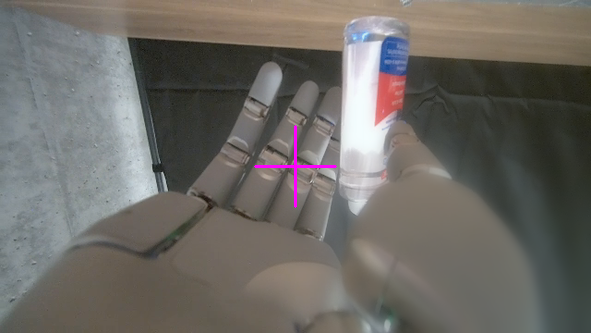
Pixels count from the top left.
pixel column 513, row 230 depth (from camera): 58 cm
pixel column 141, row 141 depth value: 63 cm
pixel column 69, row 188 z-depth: 46 cm
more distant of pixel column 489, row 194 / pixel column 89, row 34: pixel column 489, row 194
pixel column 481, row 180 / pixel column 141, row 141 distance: 99 cm
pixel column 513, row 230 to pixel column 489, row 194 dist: 13 cm
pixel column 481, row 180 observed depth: 55 cm
